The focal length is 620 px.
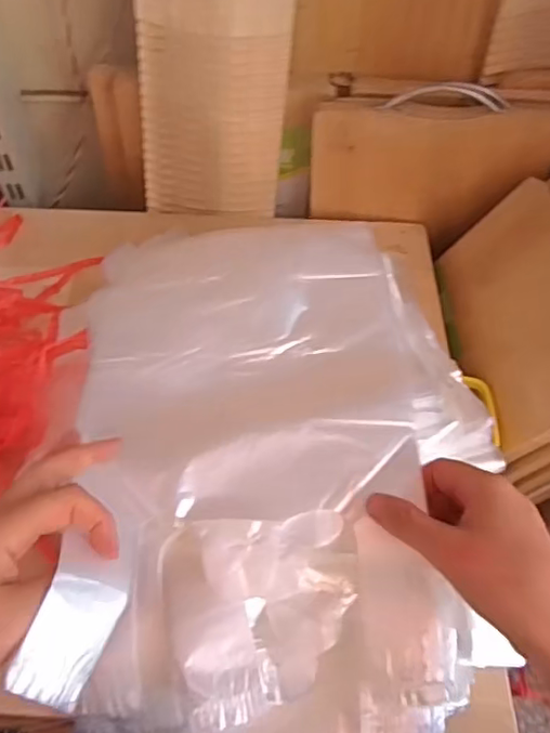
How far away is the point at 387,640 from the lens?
0.399m

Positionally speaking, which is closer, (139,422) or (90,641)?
(90,641)

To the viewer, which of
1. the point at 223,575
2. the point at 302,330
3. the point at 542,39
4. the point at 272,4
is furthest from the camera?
the point at 542,39

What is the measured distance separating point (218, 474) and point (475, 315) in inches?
15.08

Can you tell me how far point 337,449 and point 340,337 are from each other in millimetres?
101

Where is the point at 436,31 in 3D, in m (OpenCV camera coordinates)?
(0.177, -0.365, 0.641)

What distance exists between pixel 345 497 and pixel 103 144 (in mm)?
551

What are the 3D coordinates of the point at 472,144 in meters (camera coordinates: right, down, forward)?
(0.206, -0.232, 0.628)

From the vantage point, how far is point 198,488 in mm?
408

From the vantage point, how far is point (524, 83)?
2.152ft

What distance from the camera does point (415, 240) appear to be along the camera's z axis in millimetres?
721

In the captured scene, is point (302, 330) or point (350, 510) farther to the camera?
point (302, 330)

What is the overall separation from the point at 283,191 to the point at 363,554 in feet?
1.621

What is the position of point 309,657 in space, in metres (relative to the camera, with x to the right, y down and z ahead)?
(0.019, 0.169, 0.394)

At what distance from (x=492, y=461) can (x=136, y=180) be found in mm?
546

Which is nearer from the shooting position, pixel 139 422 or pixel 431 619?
pixel 431 619

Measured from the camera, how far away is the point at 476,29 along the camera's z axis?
2.098 feet

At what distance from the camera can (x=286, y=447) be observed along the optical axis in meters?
0.414

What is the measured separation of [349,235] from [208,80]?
0.781ft

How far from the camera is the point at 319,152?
0.657 m

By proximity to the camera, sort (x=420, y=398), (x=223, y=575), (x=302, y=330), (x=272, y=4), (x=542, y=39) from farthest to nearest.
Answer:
(x=542, y=39) > (x=272, y=4) > (x=302, y=330) > (x=420, y=398) > (x=223, y=575)

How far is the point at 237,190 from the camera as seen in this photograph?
0.710m

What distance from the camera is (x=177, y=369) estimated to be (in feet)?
1.542
